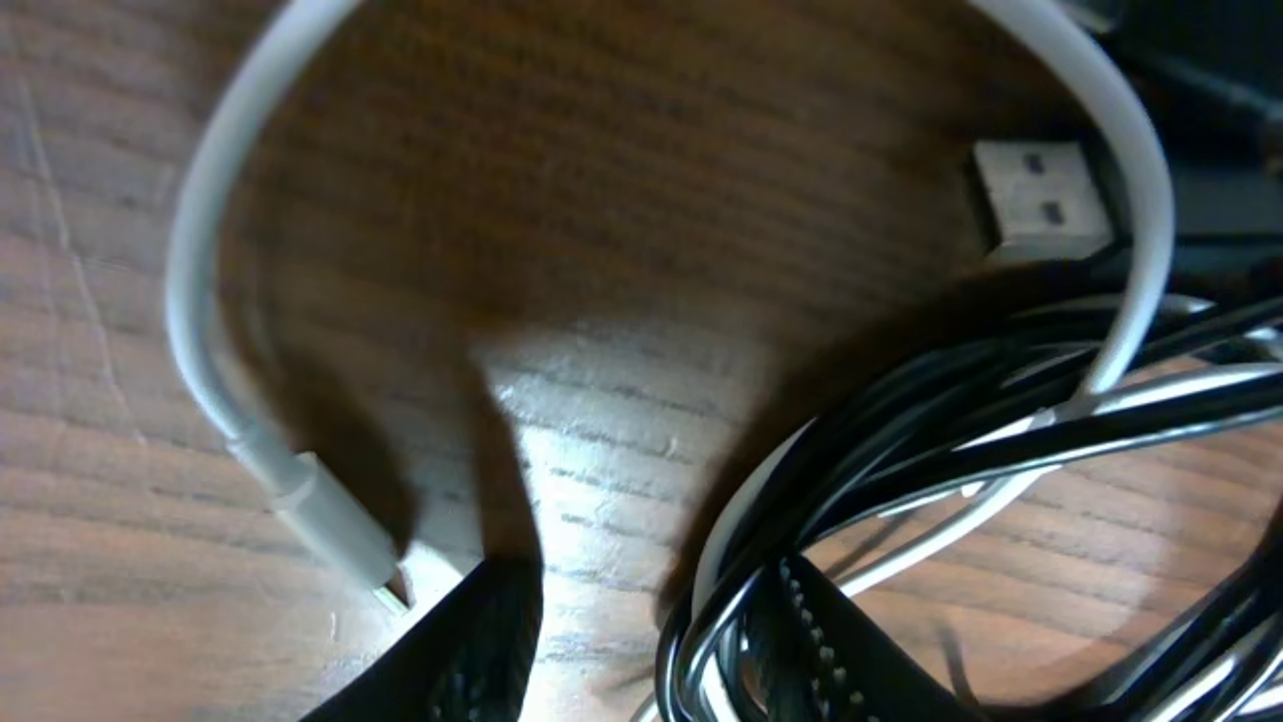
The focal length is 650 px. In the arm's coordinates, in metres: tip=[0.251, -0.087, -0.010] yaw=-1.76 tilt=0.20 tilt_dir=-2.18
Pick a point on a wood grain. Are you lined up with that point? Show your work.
Wood grain: pixel (598, 223)
Where the gripper would land: (636, 569)
Error right in the image ≈ -0.004 m
Error up in the image ≈ 0.054 m
Image right, in the arm's axes = (cos(yaw), sin(yaw)) = (cos(-1.76), sin(-1.76)) = (-0.188, -0.982)
Image up, in the arm's axes = (-sin(yaw), cos(yaw)) = (0.982, -0.188)
Move = error right * image right + error up * image up = -0.004 * (-0.188, -0.982) + 0.054 * (0.982, -0.188) = (0.054, -0.006) m
New position = tip + move = (0.251, -0.087) + (0.054, -0.006) = (0.305, -0.093) m
Distance to move = sqrt(0.054^2 + (-0.006)^2) = 0.054 m
Lined up (within 0.02 m)? 0.054 >= 0.02, so no
